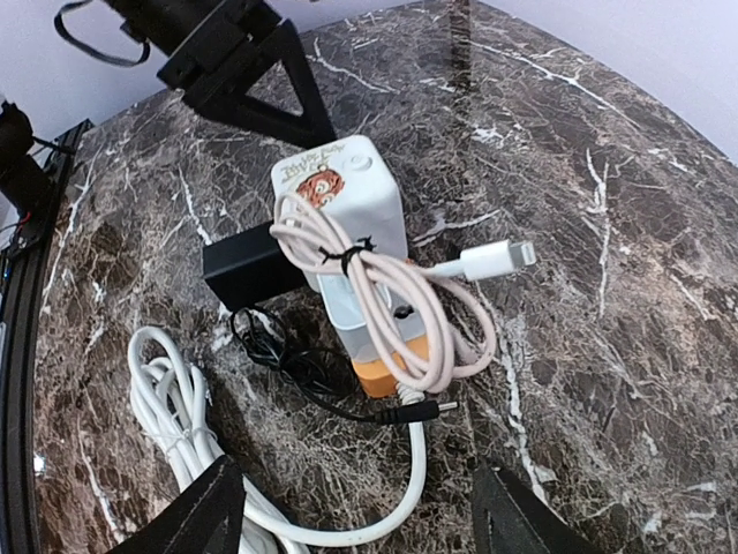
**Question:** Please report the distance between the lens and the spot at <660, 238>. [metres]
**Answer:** about 0.238 m

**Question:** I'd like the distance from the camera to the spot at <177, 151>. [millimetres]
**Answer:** about 398 mm

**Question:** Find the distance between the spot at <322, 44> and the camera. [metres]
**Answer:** about 0.499 m

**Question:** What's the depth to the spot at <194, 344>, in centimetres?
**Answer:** about 25.4 cm

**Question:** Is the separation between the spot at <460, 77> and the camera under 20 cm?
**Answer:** no

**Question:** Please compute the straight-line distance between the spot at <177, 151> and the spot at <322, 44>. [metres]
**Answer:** about 0.266 m

